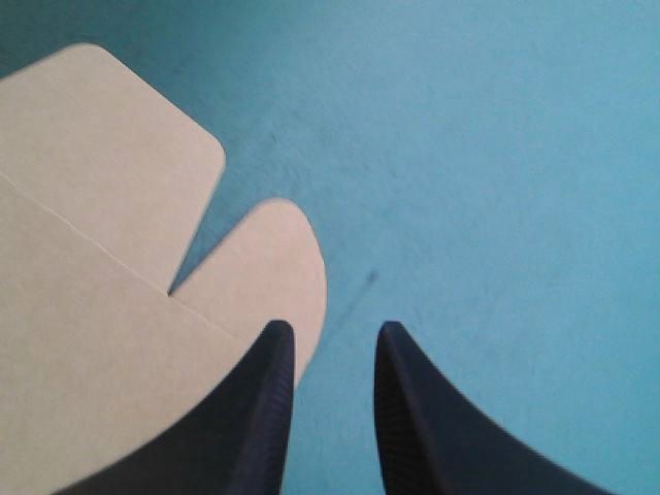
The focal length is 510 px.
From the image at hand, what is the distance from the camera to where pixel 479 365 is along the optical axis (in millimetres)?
359

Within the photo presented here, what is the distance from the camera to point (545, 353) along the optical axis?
36.6 cm

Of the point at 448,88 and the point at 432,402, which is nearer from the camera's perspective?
the point at 432,402

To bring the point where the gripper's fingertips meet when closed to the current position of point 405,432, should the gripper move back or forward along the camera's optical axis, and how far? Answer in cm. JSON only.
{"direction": "back", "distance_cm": 3.8}

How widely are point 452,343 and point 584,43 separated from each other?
0.825 feet

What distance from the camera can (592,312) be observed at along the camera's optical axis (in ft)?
1.225

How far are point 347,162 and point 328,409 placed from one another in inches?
6.52

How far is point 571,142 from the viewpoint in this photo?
38.7 cm

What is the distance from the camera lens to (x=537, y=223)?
1.234ft

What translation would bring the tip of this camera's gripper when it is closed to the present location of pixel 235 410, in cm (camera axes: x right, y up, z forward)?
(-1.6, 0.3, -4.2)

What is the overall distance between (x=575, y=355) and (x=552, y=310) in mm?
35

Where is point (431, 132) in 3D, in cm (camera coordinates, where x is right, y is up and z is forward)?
(7.4, 6.6, 36.6)

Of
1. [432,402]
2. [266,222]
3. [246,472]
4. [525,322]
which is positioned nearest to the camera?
[246,472]

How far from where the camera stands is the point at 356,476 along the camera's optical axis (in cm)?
33.7

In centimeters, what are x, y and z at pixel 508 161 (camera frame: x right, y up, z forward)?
(13.3, 4.6, 37.7)

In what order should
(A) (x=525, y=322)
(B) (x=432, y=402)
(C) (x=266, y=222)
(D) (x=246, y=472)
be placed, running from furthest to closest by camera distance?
(A) (x=525, y=322), (C) (x=266, y=222), (B) (x=432, y=402), (D) (x=246, y=472)

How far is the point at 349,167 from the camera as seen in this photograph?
0.349m

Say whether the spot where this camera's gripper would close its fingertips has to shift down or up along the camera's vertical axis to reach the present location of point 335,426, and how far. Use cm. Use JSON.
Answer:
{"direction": "down", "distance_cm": 10.1}

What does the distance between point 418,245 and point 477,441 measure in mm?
289

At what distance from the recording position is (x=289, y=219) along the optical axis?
32.6 centimetres

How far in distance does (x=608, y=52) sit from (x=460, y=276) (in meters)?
0.214

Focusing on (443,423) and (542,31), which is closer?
(443,423)

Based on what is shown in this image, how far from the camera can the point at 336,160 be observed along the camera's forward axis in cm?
34.7

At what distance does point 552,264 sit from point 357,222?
149 millimetres

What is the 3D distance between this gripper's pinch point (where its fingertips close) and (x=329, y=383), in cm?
22.9

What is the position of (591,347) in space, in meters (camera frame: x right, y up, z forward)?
(0.189, -0.089, 0.370)

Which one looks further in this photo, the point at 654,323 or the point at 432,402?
the point at 654,323
